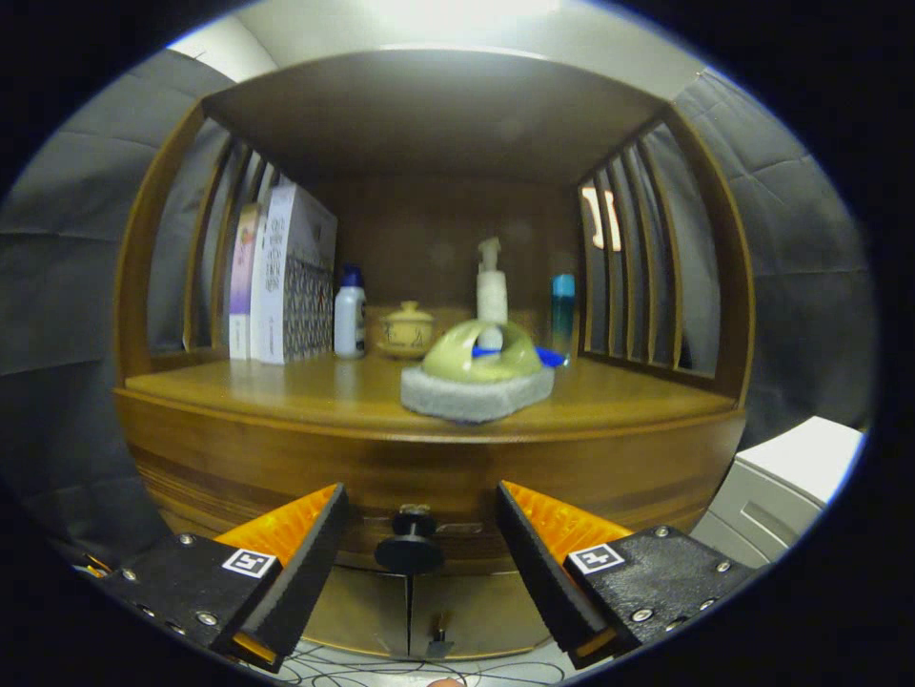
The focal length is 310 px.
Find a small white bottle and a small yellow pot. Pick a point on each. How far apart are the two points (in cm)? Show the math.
Small white bottle: pixel (353, 299), depth: about 39.2 cm
Small yellow pot: pixel (407, 322), depth: about 39.8 cm
Gap in the image plane: about 7.9 cm
Depth gap = 39.8 - 39.2 = 0.6 cm
Distance = sqrt(gap in the image plane^2 + depth gap^2) = sqrt(7.9^2 + 0.6^2) = 7.9 cm
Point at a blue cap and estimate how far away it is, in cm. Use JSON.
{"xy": [564, 280], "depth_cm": 41.1}
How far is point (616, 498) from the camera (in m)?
0.152
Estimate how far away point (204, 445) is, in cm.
16.0
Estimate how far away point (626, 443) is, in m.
0.151
